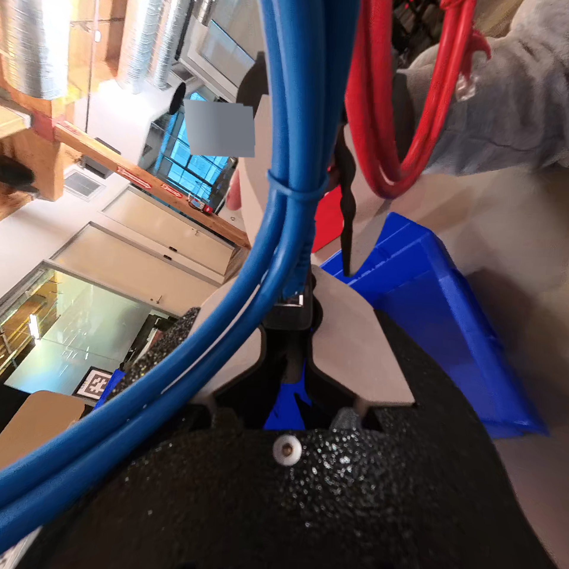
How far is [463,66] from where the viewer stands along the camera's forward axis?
13.5 centimetres

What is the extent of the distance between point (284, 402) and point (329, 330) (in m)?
0.332

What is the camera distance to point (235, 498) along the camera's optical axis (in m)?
0.043

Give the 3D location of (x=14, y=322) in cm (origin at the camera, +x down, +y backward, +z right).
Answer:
(45.7, -288.6, -326.2)

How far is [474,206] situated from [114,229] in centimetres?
497.2

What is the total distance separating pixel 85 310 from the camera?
3358mm

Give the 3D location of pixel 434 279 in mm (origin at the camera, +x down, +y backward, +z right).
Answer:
(-6, -299, 188)

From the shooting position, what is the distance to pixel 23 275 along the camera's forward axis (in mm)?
3057

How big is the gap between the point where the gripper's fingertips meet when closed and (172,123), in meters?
6.187

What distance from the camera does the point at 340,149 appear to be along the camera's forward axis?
133 millimetres

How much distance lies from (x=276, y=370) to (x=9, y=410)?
1609mm

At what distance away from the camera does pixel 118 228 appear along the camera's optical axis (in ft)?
13.496

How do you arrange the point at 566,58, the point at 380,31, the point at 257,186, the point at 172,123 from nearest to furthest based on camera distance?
the point at 380,31 < the point at 257,186 < the point at 566,58 < the point at 172,123

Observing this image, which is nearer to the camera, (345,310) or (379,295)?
(345,310)

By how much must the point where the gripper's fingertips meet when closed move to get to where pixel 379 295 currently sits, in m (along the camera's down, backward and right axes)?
(0.025, -0.210, 0.141)

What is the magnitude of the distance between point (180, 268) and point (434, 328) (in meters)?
4.810

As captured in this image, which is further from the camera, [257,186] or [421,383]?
[257,186]

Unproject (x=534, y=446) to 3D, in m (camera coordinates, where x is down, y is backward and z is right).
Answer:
(0.118, -0.173, 0.182)

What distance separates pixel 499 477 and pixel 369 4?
0.112 meters

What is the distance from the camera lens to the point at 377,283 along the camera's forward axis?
33.8 centimetres

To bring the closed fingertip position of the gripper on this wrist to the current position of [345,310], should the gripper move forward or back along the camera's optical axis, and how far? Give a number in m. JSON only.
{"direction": "back", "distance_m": 0.050}

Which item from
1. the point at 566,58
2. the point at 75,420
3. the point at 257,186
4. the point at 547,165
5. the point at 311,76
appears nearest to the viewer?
the point at 311,76

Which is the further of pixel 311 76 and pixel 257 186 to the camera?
pixel 257 186

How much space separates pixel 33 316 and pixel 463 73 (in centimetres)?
439.2

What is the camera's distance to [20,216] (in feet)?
10.935

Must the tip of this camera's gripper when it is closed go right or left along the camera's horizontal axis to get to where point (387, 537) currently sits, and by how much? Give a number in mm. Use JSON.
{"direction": "right", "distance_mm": 16}

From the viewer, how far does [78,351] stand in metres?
3.091
